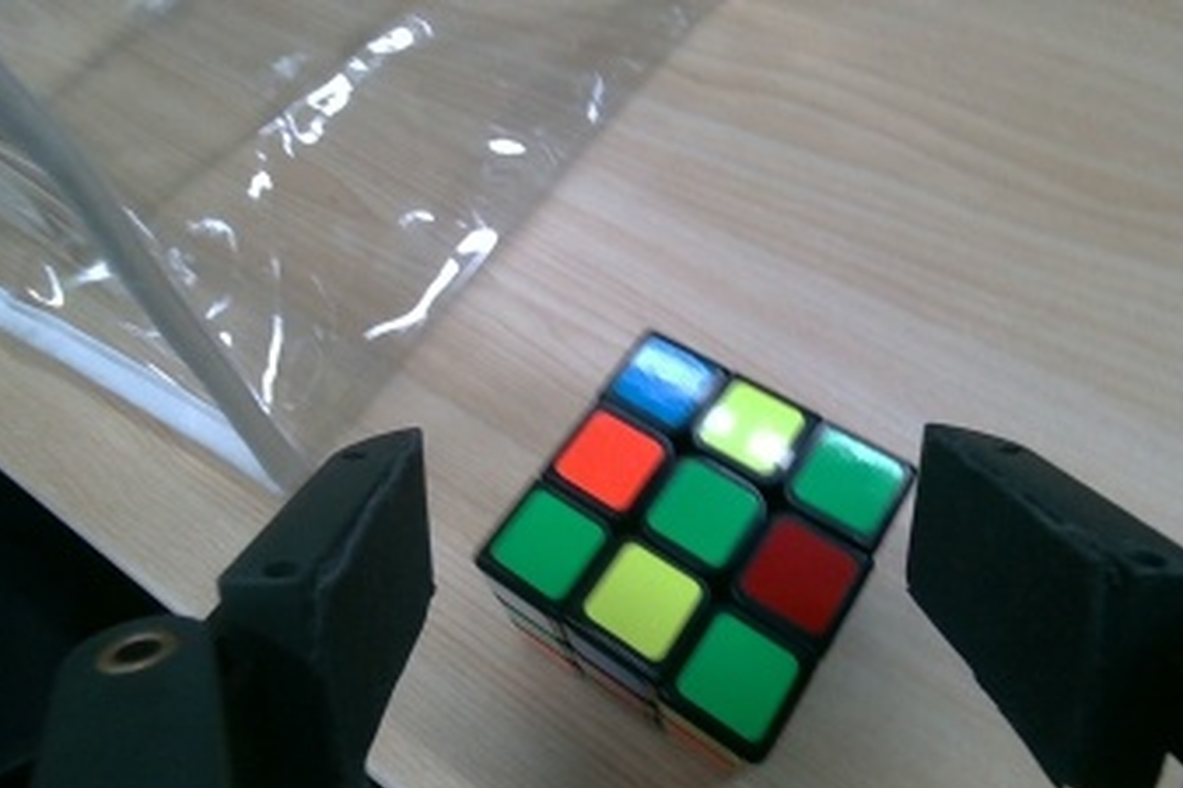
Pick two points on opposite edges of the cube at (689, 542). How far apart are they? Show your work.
Actual size ≈ 5.7 cm
Edge pixels: (550, 463), (838, 628)
Size in the image = √((838 - 550)² + (628 - 463)²) = 332 px
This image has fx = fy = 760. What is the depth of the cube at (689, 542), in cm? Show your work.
Depth = focal length × actual size / size in the image = 760 × 5.7 / 332 = 13.0 cm
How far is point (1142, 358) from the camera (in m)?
0.203
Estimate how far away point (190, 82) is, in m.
0.281
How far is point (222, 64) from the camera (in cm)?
28.5
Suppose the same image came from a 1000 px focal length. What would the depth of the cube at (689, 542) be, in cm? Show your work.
Depth = focal length × actual size / size in the image = 1000 × 5.7 / 332 = 17.2 cm
